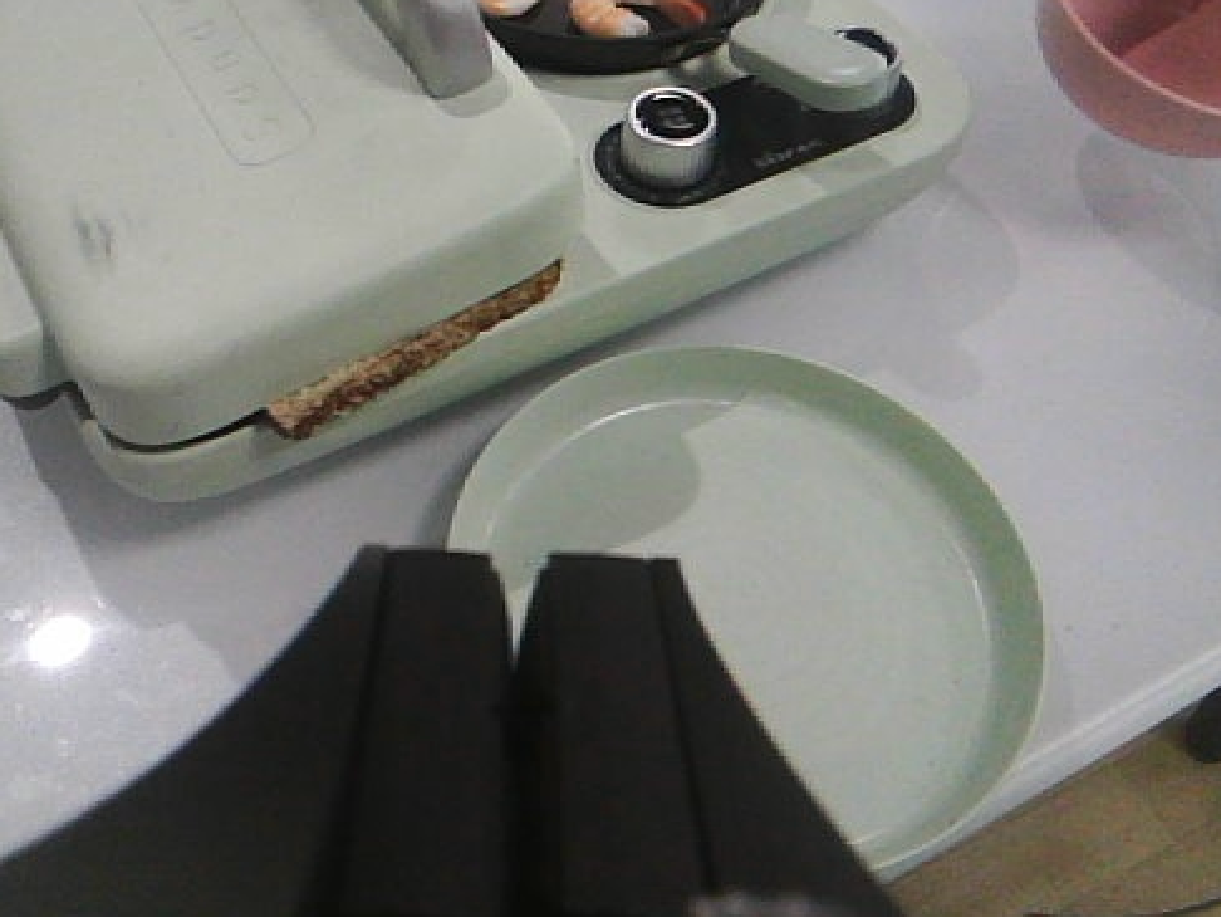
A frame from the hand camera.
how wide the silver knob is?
3.3 cm.
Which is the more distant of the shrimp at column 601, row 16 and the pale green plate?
The shrimp.
